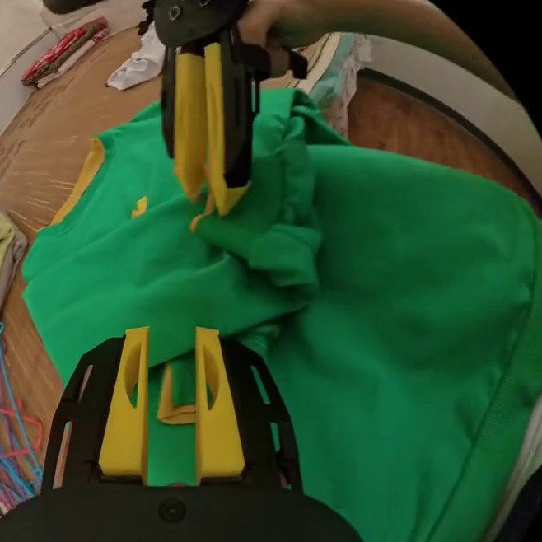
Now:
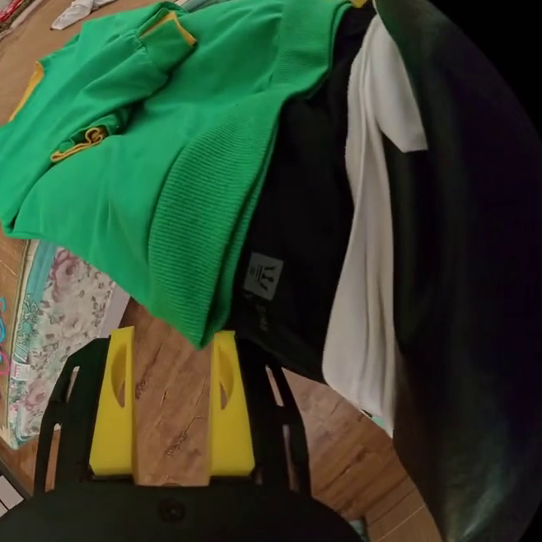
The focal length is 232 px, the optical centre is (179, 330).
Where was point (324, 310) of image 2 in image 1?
out of view
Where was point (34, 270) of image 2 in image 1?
hidden
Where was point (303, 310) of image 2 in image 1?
out of view
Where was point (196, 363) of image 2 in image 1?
hidden
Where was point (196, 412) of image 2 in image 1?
hidden
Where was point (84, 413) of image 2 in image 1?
on the gripper
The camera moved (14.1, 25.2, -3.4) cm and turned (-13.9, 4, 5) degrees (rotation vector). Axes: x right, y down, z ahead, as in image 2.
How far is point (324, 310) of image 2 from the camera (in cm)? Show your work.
In image 1: out of view, so can't triangulate
Depth ≈ 12.0 cm
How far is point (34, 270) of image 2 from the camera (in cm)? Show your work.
In image 1: hidden, so can't triangulate
Depth ≈ 37.0 cm
